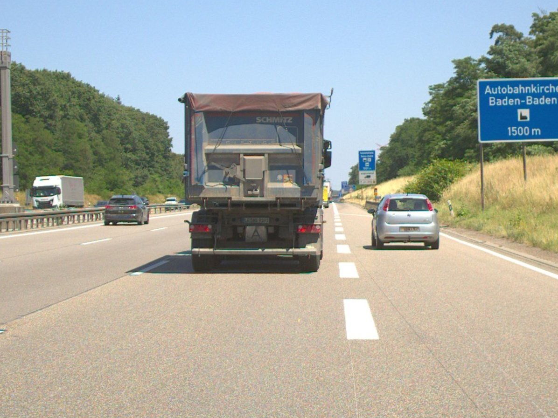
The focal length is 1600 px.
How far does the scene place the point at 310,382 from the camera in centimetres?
1279

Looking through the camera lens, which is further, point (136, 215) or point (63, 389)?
point (136, 215)

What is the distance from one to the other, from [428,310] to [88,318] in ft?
14.4

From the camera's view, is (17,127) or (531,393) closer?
(531,393)

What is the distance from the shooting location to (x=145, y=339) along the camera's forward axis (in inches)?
650

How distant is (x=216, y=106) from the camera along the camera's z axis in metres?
28.0

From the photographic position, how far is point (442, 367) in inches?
558

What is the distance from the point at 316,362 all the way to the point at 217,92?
14132 millimetres

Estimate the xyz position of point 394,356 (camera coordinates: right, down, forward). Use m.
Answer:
(1.09, 1.37, 15.01)

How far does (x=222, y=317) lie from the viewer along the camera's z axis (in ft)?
64.3

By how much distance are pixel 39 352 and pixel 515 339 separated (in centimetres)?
497

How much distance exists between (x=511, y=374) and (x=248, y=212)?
15.7 meters

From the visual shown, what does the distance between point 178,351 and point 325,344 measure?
1591 mm

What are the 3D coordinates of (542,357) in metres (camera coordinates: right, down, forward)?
(2.45, 1.37, 14.89)

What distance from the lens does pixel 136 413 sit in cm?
1099

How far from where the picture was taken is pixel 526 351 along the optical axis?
15.5 metres

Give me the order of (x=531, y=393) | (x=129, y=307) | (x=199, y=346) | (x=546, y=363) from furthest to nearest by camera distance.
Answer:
(x=129, y=307)
(x=199, y=346)
(x=546, y=363)
(x=531, y=393)

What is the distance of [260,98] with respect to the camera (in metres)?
28.0

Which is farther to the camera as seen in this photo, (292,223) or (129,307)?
(292,223)

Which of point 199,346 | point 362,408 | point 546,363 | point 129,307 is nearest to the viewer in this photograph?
point 362,408

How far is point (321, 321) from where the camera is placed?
18881 mm

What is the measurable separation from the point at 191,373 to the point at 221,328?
463cm

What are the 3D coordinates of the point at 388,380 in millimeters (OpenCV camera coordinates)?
(894, 1389, 13071)
